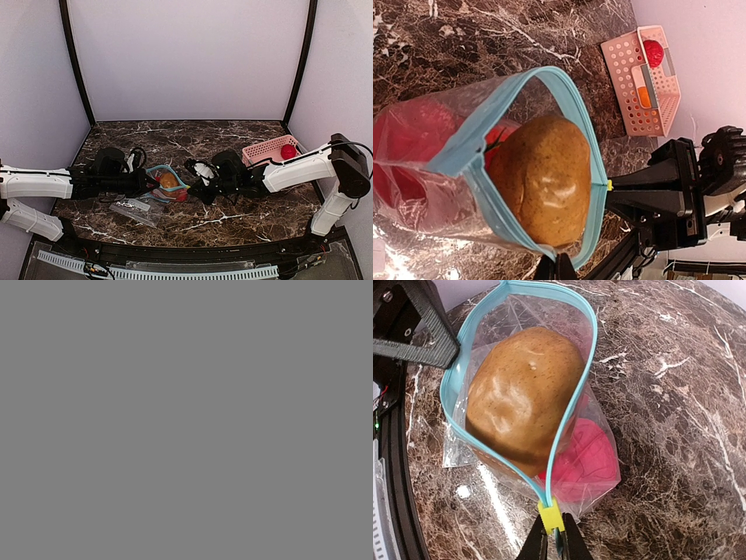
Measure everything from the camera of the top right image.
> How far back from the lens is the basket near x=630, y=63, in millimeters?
405 millimeters
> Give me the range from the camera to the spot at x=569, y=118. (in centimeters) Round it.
13 centimeters
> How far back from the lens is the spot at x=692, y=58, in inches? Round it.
25 inches
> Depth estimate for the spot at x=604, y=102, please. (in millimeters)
415 millimeters
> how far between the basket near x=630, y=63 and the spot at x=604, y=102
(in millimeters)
84 millimeters
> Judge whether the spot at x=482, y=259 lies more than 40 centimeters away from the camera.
No
